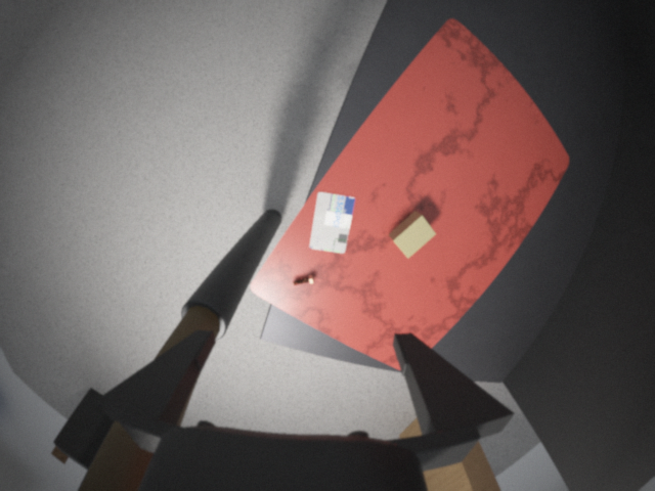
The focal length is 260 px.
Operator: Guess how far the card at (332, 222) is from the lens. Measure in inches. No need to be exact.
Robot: 15
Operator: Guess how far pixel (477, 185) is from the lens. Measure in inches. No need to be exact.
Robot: 14
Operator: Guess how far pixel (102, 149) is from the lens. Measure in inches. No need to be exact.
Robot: 38
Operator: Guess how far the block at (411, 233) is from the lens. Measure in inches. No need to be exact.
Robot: 14
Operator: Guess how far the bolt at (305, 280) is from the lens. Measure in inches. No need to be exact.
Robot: 16
